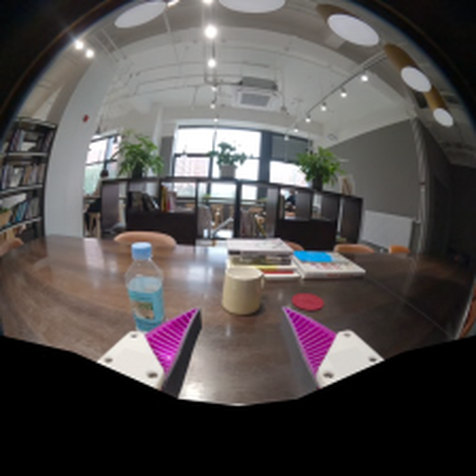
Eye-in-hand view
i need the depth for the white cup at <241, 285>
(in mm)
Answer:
about 376 mm
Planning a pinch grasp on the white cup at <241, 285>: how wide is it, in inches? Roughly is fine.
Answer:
about 3 in
